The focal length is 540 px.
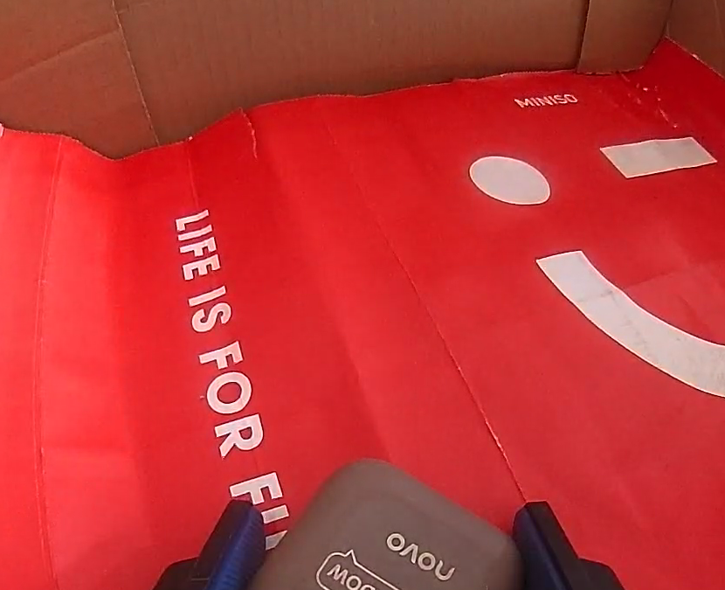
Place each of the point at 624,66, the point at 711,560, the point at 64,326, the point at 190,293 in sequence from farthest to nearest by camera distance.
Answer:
1. the point at 624,66
2. the point at 190,293
3. the point at 64,326
4. the point at 711,560

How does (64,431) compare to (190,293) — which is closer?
(64,431)

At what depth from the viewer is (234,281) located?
168mm

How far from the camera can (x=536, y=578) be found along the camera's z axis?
9.0 centimetres

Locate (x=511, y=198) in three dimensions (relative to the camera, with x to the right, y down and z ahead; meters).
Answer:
(0.054, -0.036, 0.192)

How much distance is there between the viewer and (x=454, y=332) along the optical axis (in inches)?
5.98

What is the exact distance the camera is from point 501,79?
0.820ft

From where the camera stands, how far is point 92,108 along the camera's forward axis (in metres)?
0.196

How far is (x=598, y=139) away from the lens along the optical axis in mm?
225

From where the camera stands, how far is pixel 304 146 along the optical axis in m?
0.207

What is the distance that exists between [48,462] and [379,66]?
205 mm

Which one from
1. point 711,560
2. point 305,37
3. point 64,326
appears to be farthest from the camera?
point 305,37

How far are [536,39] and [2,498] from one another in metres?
0.284

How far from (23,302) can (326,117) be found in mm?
140

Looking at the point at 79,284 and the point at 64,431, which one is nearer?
the point at 64,431

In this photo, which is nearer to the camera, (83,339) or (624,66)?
(83,339)

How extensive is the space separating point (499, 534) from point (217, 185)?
15.9 centimetres

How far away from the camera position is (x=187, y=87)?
208 mm

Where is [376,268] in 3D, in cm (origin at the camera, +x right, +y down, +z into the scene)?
(0.4, -0.8, 16.8)

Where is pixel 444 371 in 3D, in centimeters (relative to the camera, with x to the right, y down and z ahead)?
(2.2, 2.0, 14.4)

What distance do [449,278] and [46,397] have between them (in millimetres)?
123

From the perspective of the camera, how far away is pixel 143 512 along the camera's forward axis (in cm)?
11.9

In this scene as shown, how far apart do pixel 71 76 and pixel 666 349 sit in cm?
23.7
